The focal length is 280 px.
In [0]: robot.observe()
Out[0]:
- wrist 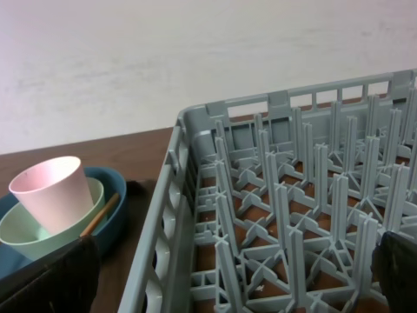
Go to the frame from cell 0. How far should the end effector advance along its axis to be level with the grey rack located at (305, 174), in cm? 26.6 centimeters
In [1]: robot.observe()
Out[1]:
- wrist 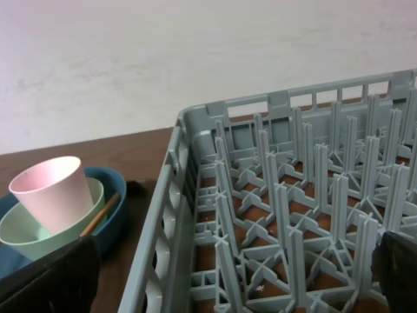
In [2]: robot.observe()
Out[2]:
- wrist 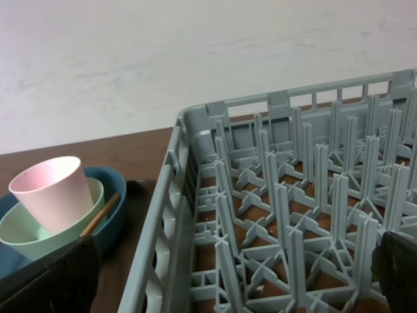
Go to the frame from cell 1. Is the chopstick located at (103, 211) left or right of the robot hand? left
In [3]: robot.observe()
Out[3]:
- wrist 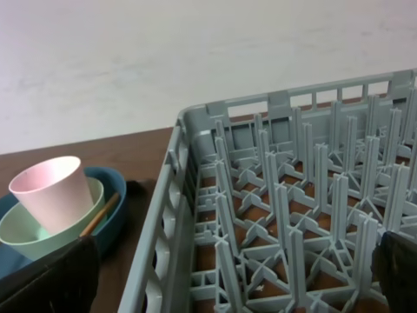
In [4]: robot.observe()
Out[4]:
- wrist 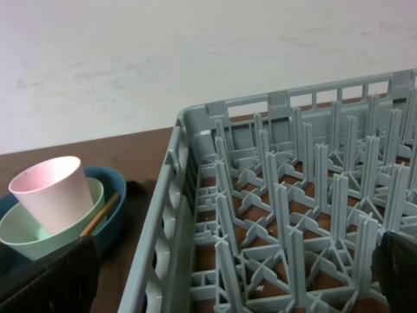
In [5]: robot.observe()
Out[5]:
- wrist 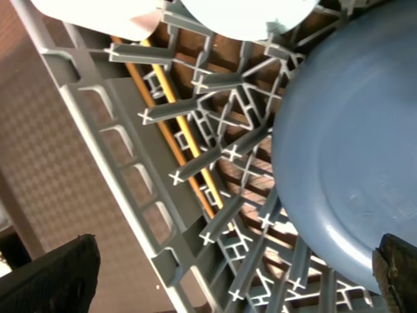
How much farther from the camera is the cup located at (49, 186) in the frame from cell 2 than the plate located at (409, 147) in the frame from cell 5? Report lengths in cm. 15.0 centimeters
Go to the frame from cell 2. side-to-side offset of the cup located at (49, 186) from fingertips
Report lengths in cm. 20.0 centimeters left
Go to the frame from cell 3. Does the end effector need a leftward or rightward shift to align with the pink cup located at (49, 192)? left
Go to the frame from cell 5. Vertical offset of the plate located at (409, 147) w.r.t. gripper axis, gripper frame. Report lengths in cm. 1.1 centimeters up
